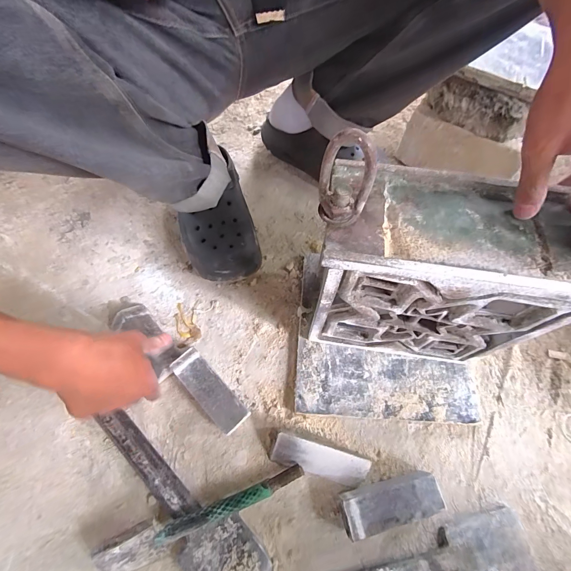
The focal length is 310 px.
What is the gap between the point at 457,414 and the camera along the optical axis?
415 millimetres

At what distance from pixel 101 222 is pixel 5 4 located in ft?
1.36

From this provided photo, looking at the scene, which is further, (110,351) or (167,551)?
(167,551)

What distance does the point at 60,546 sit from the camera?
35.5 centimetres

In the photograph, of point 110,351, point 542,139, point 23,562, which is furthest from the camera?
point 23,562

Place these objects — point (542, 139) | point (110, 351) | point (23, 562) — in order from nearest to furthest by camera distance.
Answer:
point (542, 139) < point (110, 351) < point (23, 562)

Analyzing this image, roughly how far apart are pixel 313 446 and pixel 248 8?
19.97 inches

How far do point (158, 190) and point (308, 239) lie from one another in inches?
10.73

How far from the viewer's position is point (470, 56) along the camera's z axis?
0.36 m

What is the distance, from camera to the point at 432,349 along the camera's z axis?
0.41 metres

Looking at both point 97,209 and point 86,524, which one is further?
point 97,209

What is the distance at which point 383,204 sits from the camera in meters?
0.29

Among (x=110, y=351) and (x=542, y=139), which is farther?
(x=110, y=351)

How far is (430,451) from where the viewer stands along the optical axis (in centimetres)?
40.9

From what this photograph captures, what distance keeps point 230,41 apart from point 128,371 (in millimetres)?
386

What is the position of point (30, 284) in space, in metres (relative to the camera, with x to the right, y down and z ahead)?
(-0.406, -0.001, 0.488)

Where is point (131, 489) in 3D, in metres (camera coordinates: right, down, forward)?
(-0.192, 0.254, 0.383)

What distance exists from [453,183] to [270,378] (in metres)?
0.33

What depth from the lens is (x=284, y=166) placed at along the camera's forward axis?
2.005 feet

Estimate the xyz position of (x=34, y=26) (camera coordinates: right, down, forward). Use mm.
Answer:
(-145, -150, 178)

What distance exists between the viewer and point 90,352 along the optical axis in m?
0.28

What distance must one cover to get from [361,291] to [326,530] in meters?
0.30

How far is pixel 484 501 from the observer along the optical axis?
1.260 ft
